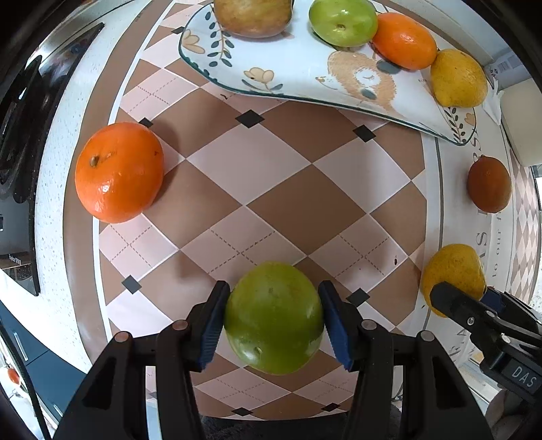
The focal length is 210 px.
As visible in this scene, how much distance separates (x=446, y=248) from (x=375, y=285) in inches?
2.49

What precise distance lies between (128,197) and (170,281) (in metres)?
0.064

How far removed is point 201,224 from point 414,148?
0.174m

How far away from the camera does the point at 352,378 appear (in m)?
0.138

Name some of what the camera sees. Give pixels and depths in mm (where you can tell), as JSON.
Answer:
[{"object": "glossy orange mandarin", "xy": [119, 171], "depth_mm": 81}, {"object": "small orange mandarin", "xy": [403, 40]}, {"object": "dull brownish apple", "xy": [252, 17]}, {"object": "shiny green fruit", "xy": [342, 21]}]

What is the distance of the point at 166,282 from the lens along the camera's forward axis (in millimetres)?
126

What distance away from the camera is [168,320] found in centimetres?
12.7

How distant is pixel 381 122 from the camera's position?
130mm

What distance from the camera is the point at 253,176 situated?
12.7 centimetres

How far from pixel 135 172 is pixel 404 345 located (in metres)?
0.150

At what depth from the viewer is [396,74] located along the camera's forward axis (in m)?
0.122

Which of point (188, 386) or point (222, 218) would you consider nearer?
point (188, 386)

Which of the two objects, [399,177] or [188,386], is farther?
[399,177]

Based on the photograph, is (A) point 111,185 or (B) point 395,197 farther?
(B) point 395,197

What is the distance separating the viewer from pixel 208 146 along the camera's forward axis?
0.408 feet

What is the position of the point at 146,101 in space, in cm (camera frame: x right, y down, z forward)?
(-10.0, -10.3, 11.9)

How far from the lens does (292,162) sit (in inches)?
5.04

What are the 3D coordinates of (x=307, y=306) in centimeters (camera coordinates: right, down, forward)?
(1.6, 3.6, 9.2)
